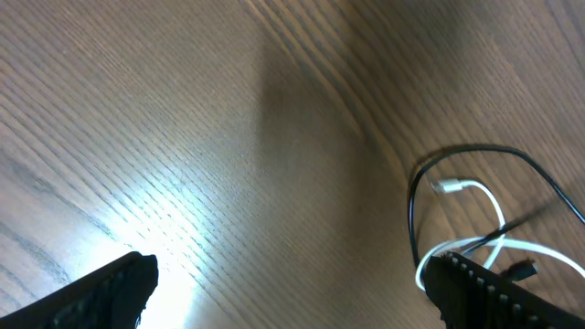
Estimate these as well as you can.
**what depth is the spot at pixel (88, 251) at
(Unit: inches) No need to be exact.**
9

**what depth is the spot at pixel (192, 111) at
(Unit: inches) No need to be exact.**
9

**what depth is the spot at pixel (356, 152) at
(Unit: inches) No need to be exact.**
10

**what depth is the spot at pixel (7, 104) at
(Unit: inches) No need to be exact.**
8

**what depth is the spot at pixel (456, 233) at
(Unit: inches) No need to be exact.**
11

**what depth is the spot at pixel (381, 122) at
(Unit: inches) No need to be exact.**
10

